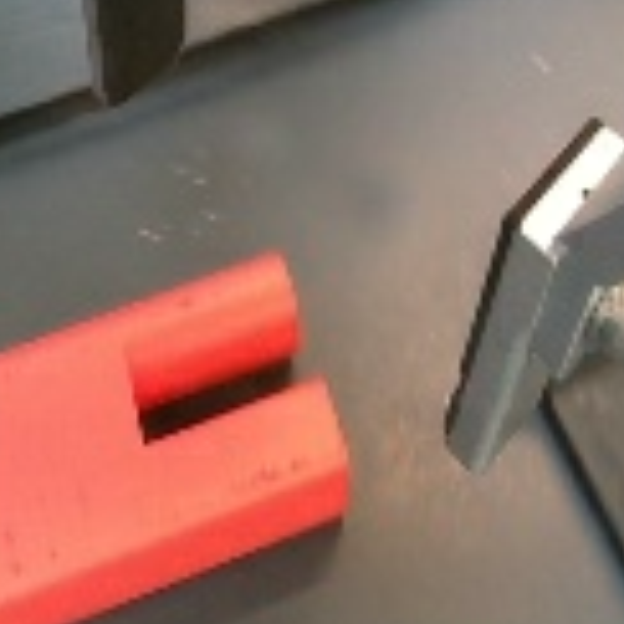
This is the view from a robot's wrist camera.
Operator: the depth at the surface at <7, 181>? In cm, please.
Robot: 28.1 cm
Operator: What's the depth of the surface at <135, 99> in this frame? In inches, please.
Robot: 11.8 in
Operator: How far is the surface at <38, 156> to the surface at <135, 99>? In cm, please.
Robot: 4.0 cm
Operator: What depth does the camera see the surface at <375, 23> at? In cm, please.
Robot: 32.3 cm
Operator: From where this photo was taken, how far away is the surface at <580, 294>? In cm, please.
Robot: 11.6 cm
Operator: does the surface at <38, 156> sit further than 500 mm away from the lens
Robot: no
